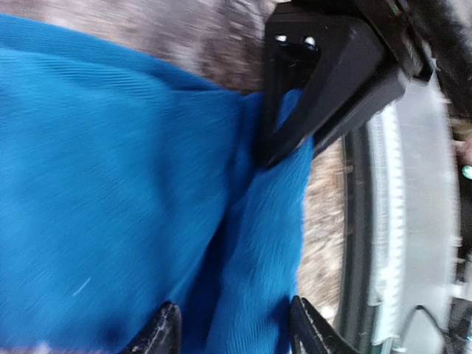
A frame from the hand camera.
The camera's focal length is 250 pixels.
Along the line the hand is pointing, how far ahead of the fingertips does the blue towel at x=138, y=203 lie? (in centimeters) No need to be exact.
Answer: 2
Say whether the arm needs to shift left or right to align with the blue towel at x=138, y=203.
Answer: left
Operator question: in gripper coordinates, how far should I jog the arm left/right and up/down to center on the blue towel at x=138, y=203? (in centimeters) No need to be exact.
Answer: 4 to the left, then 4 up
